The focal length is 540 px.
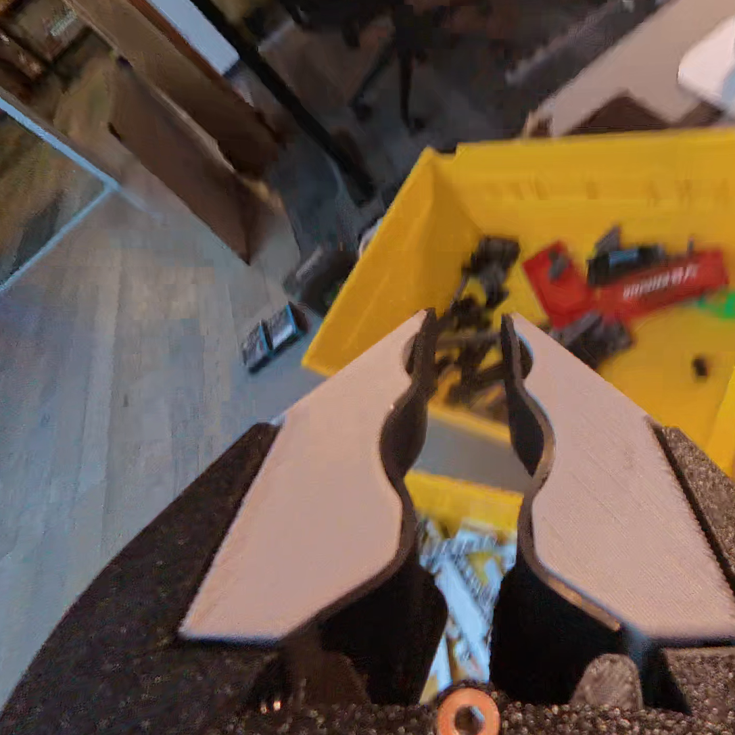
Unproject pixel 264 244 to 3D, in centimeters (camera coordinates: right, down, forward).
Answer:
(-36.2, -48.9, 229.6)

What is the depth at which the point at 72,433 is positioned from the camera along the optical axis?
99.13 inches

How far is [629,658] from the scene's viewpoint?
0.057 meters

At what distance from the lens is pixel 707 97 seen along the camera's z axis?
420 millimetres

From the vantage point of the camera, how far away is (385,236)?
0.449 m

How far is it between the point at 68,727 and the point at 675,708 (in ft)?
0.207

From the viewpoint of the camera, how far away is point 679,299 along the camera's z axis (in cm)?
33.8

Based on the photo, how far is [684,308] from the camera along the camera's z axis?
34.6cm

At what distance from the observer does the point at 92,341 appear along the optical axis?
286.7 cm

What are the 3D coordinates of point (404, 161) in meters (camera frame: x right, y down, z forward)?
(0.163, -0.731, 1.954)

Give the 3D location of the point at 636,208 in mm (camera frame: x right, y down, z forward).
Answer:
(197, -116, 362)

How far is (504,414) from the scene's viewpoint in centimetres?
39.4

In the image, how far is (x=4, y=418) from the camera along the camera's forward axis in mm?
3071

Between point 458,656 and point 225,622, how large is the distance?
316mm
